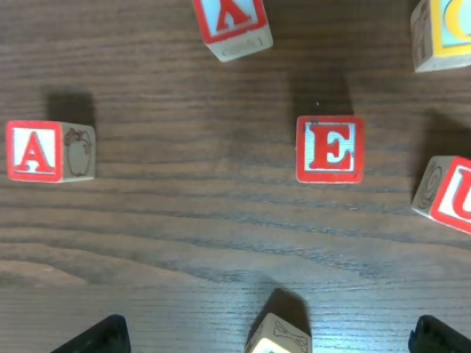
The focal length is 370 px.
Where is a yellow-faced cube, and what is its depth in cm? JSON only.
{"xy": [458, 26], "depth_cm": 15.6}
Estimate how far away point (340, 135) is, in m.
0.17
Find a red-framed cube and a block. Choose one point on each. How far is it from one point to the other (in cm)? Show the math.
Red-framed cube: pixel (330, 135), depth ≈ 16.7 cm
Block: pixel (52, 146), depth ≈ 18.2 cm
Gap in the image plane ≈ 13.5 cm
Depth gap = 18.2 - 16.7 = 1.5 cm
Distance = √(gap in the image plane² + depth gap²) = √(13.5² + 1.5²) = 13.6 cm
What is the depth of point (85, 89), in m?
0.21
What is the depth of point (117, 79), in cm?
20.5
